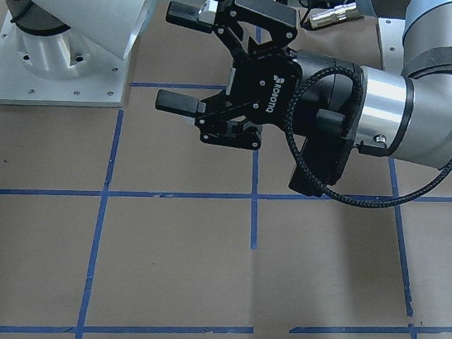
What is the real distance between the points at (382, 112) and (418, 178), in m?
0.508
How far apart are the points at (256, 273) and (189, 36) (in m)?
0.547
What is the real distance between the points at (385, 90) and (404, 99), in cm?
1.9
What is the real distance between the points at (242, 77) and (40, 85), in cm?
70.1
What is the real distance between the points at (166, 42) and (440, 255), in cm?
68.1
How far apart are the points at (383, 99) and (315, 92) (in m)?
0.062
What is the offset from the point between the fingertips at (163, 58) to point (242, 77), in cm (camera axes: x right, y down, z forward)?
6.9, 1.6, 0.1
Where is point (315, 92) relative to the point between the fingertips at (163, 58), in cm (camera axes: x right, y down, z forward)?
13.3, 3.2, -0.8
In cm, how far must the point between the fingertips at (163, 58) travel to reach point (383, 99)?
19.7
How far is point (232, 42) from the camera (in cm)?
47.6
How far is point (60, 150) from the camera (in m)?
0.997
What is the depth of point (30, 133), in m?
1.014
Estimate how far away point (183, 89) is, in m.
1.083
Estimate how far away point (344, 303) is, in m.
0.877
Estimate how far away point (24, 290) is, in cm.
86.6
